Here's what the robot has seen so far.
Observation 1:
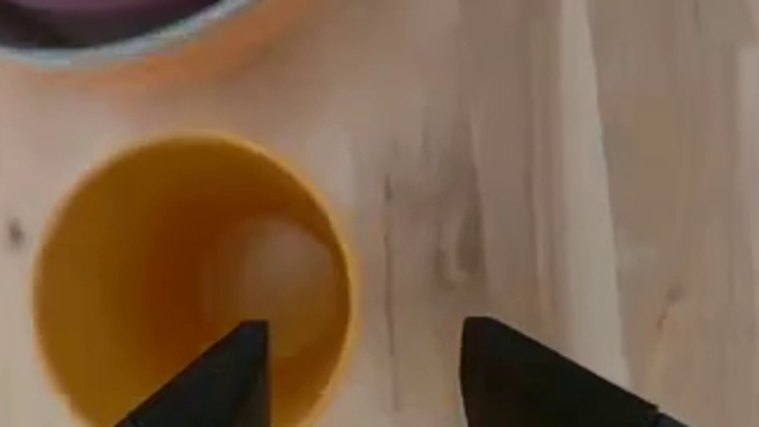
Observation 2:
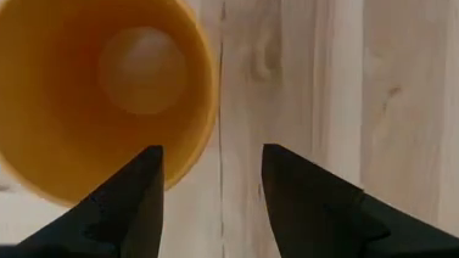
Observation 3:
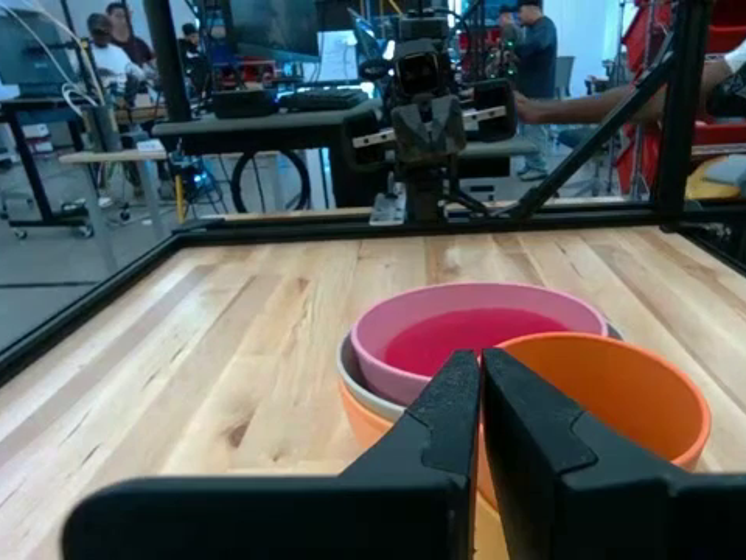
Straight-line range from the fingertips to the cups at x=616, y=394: eleven centimetres.
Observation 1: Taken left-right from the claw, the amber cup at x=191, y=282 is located five centimetres to the left.
